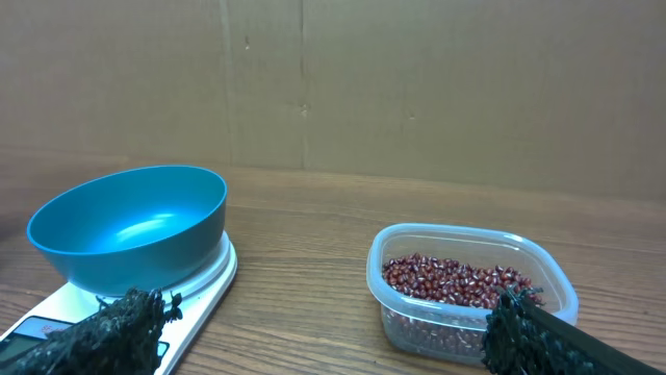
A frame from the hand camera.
Which side should the blue bowl at 126,233 be moved toward, right or left in this photo, to come in line with the gripper?
right
To place the blue bowl at 126,233 at the scale at 70,305, would a person move it down or up in the picture?
down
The scale at 70,305 left or right of gripper?
left
Would advancing the gripper 10 inches along its pointing direction carry the fingertips beyond the point level with the scale at 70,305?
yes
